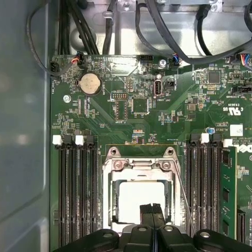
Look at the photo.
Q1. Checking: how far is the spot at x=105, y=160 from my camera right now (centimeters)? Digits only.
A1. 20.4

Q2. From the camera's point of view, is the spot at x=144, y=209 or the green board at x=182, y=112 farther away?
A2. green board at x=182, y=112

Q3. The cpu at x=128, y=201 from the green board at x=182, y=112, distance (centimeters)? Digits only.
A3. 10.0

